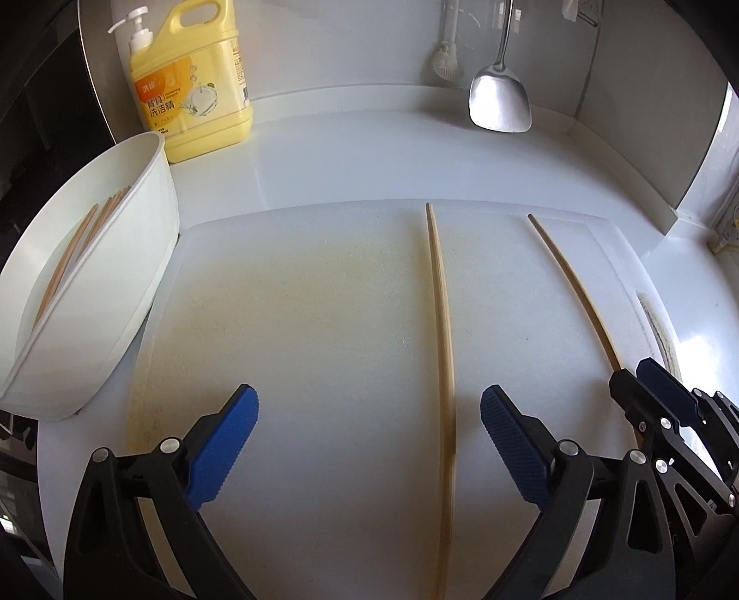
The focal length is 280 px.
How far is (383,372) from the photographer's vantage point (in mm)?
124

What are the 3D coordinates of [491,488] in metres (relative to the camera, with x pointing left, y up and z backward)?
(-0.051, -0.075, -0.094)

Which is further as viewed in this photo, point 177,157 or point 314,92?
point 314,92

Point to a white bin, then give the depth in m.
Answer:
[153, 258], 0.140 m

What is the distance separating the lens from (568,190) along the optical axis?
23.0 cm

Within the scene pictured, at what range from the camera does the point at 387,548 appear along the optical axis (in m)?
0.082

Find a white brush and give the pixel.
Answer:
(446, 59)

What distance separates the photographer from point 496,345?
0.129 m

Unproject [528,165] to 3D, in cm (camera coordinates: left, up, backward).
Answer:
(-17.7, 16.0, -25.0)

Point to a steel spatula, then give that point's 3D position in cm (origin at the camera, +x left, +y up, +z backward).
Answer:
(499,102), at (-16.6, 26.3, -26.1)

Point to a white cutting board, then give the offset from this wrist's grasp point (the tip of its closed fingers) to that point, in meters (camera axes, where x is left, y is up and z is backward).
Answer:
(300, 324), offset (0.034, 0.027, -0.006)

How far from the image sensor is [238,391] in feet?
0.329

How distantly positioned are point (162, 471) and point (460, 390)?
116 millimetres

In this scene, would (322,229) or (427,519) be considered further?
(322,229)

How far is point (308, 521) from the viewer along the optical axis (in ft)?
0.292

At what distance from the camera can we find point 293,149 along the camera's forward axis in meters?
0.256

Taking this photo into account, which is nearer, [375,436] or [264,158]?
[375,436]

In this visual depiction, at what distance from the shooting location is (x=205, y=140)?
0.846ft

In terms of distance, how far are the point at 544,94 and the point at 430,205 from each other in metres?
0.398

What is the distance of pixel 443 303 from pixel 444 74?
357mm

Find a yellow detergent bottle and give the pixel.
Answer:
[193, 84]

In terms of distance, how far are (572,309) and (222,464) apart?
19.0 cm
